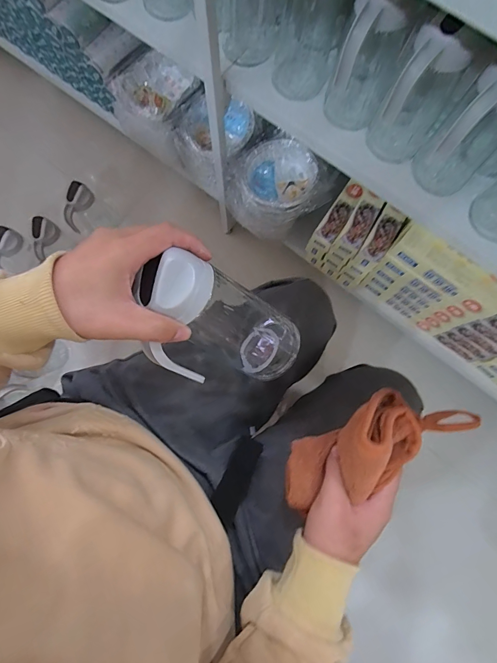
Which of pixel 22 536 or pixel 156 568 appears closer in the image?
pixel 22 536

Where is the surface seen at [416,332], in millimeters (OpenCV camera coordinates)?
(396, 3, 832)

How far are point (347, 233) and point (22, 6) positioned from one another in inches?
32.01

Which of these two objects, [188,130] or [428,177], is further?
[188,130]

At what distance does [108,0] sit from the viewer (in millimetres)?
571

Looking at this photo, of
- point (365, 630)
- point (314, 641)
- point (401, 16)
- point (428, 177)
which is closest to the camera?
point (314, 641)

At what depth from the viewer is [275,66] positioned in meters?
0.545

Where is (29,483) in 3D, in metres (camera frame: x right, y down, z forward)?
(-0.160, 0.111, 0.258)

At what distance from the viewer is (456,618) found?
0.879 meters

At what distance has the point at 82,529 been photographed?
26.1cm

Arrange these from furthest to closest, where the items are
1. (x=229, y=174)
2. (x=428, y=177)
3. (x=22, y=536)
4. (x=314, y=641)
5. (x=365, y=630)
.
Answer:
(x=365, y=630) → (x=229, y=174) → (x=428, y=177) → (x=314, y=641) → (x=22, y=536)

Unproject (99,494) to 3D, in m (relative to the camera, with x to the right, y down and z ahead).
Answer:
(-0.122, 0.134, 0.290)

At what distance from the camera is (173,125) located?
2.418 ft

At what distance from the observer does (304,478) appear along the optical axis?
0.329m

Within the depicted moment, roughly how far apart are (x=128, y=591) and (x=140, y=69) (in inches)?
35.70

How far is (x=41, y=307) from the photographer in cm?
25.3

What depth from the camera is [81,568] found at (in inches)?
9.55

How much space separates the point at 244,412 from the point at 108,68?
772 millimetres

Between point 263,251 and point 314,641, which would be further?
point 263,251

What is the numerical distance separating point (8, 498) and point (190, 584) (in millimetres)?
158

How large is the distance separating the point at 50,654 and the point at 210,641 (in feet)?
0.638

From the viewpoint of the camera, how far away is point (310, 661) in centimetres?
26.6

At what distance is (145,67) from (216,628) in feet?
3.155
